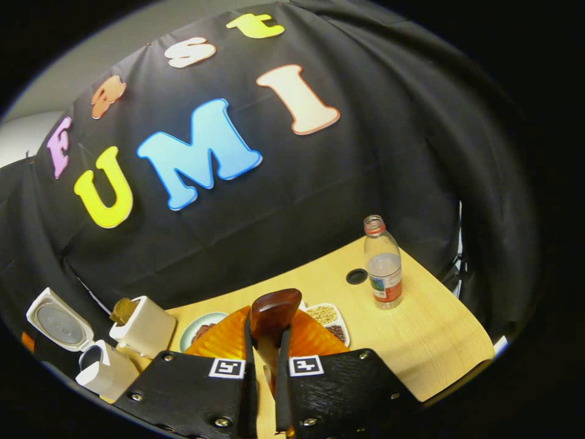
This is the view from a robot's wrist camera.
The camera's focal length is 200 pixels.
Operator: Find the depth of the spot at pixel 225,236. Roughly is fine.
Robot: 25 inches.
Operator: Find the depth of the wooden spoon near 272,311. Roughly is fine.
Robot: 3 inches.
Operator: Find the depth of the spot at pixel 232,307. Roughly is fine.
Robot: 20 inches.
